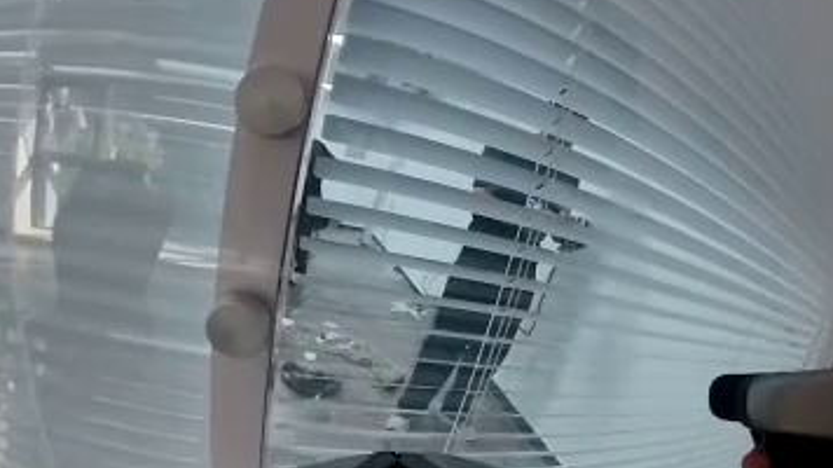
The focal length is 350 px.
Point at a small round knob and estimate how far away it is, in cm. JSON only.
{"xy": [237, 326], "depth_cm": 17.2}
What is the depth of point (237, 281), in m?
0.17
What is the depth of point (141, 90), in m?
0.14
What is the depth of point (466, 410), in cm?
26.5
